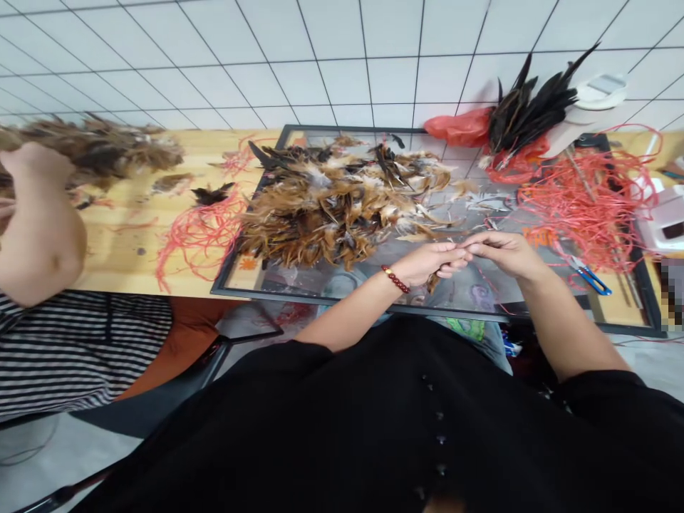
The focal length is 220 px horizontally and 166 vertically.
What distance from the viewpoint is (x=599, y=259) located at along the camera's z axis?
34.7 cm

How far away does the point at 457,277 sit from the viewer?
53.0 cm

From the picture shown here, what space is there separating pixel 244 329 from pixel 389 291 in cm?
130.2

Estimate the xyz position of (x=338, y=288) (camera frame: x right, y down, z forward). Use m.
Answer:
(-0.005, 0.112, 0.593)

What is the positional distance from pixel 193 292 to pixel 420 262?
46.3 centimetres

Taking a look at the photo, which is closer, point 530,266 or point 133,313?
point 530,266

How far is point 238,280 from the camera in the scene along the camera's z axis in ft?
1.644

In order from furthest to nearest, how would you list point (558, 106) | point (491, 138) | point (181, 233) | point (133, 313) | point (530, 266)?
1. point (133, 313)
2. point (181, 233)
3. point (491, 138)
4. point (558, 106)
5. point (530, 266)

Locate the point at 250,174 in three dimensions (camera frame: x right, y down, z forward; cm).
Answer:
(-21.7, -26.6, 60.5)

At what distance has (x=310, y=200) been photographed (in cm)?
44.3

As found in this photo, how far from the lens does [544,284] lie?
0.263 m

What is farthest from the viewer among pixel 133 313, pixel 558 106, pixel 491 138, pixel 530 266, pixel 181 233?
pixel 133 313

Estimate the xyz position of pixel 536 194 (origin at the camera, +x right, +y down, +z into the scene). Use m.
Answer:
(0.414, -0.176, 0.419)

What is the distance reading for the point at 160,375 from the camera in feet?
2.417

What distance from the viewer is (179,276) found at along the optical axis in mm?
544

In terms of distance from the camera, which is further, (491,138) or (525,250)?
(491,138)

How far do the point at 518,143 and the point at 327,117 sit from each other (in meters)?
0.453

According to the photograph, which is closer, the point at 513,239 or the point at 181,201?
the point at 513,239

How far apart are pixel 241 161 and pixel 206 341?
2.400ft

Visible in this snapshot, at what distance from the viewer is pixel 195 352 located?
804mm

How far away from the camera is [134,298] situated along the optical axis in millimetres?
774

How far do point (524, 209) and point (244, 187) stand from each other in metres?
0.634

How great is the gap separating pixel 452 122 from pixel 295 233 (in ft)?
1.550
